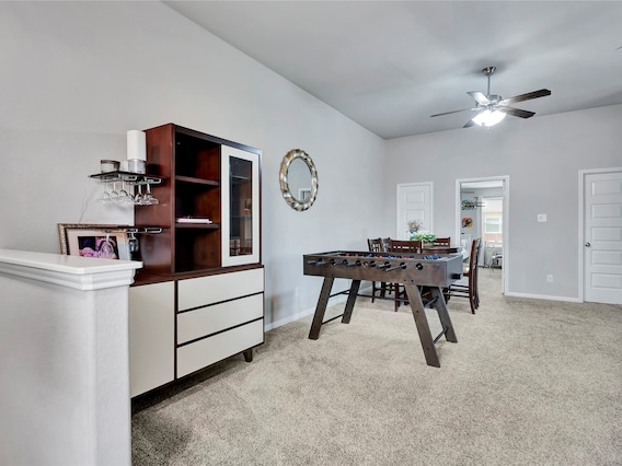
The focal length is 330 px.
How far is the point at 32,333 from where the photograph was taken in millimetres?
1311

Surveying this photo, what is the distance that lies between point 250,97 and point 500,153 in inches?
167

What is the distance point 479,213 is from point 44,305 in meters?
10.8

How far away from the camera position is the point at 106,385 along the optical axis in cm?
106

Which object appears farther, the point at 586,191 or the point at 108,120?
the point at 586,191

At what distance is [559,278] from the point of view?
196 inches

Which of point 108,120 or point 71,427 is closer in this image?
point 71,427

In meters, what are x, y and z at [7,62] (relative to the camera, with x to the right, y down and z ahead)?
(-1.64, -0.92, 1.85)

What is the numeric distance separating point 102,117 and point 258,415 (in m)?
2.13

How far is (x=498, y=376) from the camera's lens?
2402 mm

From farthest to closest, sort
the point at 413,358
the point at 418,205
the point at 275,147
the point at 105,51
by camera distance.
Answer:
the point at 418,205, the point at 275,147, the point at 413,358, the point at 105,51

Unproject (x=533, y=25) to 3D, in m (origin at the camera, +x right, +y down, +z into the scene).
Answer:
(1.89, -1.76, 2.78)

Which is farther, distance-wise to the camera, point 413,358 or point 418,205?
point 418,205

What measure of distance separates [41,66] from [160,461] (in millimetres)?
2239

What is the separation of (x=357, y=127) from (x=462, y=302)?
10.5 ft

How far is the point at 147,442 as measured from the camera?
1.73 meters

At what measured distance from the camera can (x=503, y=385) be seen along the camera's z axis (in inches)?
89.3

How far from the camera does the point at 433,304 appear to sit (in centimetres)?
335

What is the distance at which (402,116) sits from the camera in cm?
514

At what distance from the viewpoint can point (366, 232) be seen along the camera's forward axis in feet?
19.1

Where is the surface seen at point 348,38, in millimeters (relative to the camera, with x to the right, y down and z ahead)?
(348, -1770, 3032)

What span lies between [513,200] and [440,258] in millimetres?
3337

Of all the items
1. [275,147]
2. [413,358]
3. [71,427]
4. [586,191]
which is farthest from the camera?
[586,191]
